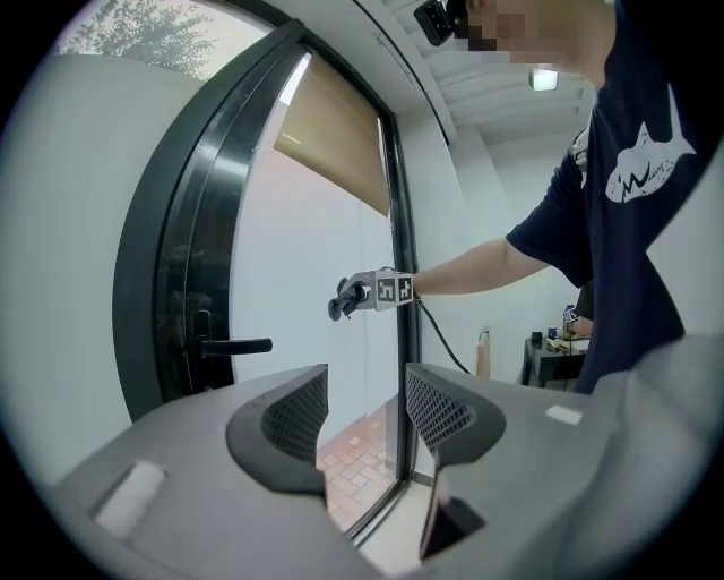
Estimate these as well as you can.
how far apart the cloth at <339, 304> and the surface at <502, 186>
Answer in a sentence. The distance of the cloth at <339, 304> from the surface at <502, 186> is about 162.4 cm.
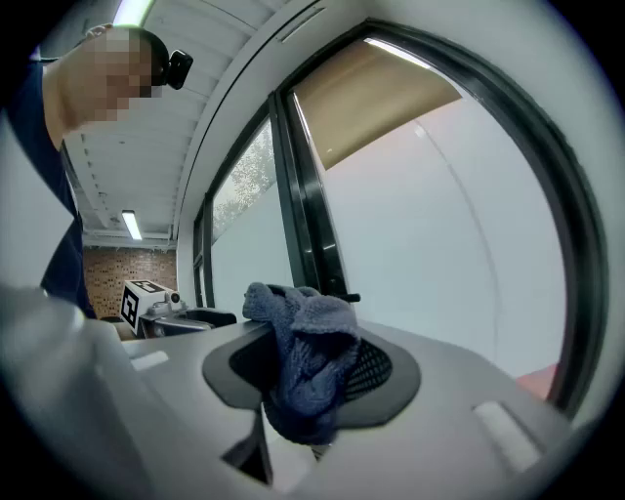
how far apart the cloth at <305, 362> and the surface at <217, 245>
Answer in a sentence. The distance of the cloth at <305, 362> from the surface at <217, 245> is about 174.5 cm.
